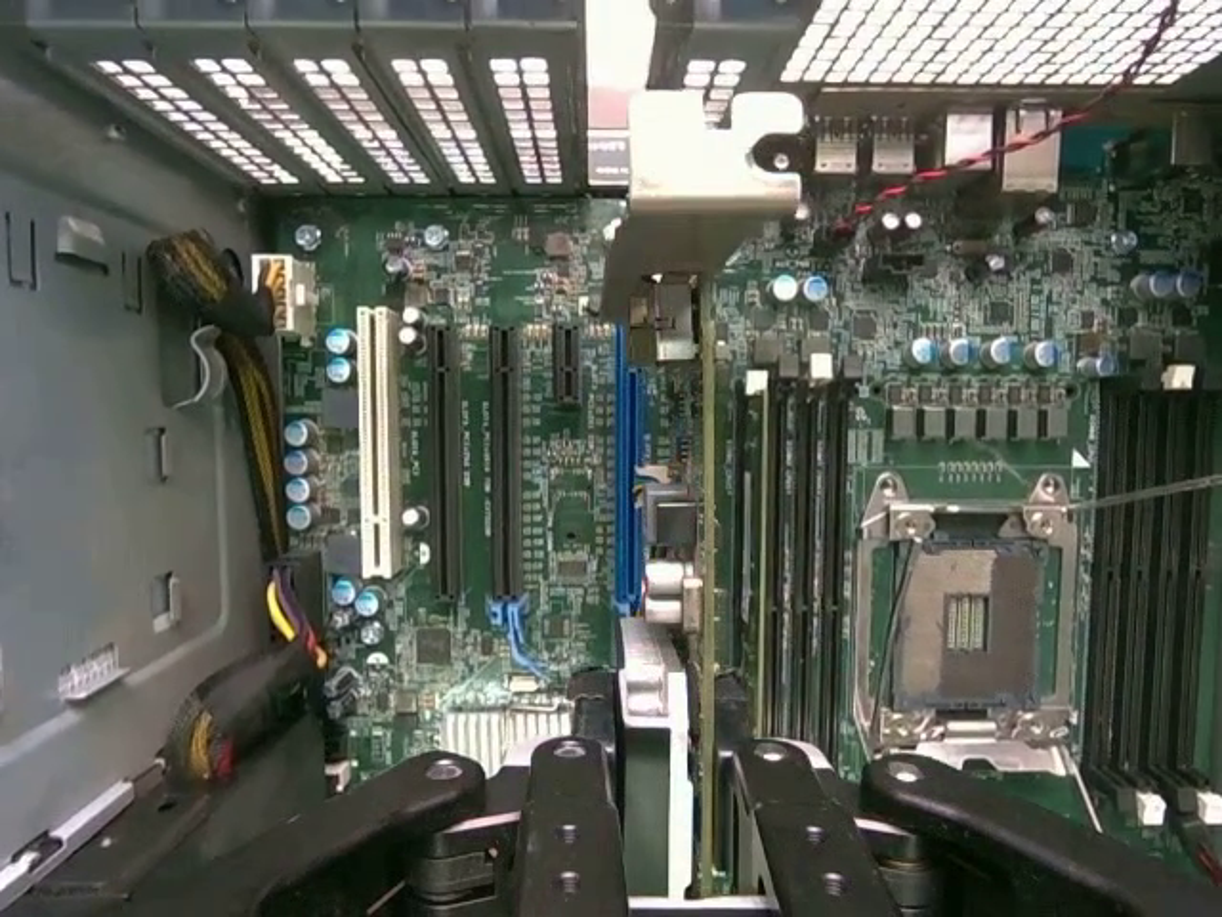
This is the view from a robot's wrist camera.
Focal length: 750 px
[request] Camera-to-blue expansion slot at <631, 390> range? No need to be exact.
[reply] roughly 25 cm
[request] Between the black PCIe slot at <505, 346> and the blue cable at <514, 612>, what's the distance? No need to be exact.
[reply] roughly 9 cm
